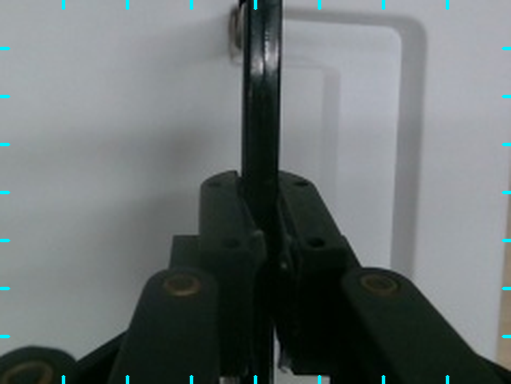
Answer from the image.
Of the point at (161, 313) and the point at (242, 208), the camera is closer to the point at (161, 313).
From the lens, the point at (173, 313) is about seven centimetres away.
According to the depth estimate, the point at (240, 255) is eight centimetres from the camera.
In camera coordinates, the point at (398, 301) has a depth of seven centimetres.
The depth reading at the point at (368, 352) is seven centimetres.
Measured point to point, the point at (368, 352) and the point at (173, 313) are three centimetres apart.
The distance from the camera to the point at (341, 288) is eight centimetres.
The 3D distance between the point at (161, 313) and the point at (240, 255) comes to two centimetres.
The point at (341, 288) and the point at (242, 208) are three centimetres apart.
